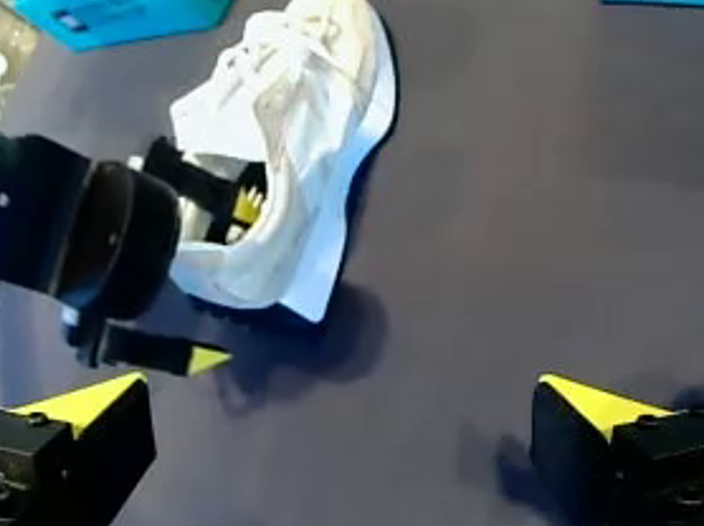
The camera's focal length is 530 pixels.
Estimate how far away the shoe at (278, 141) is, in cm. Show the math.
Physical span ≈ 13.8 cm
Edges: (172, 103), (358, 170)
Span in the image = √((358 - 172)² + (170 - 103)²) = 198 px
Distance = focal length · physical span / span in the image = 530 · 13.8 / 198 = 36.9 cm
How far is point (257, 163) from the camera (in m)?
0.356
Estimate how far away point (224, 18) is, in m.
0.580
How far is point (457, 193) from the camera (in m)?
0.356
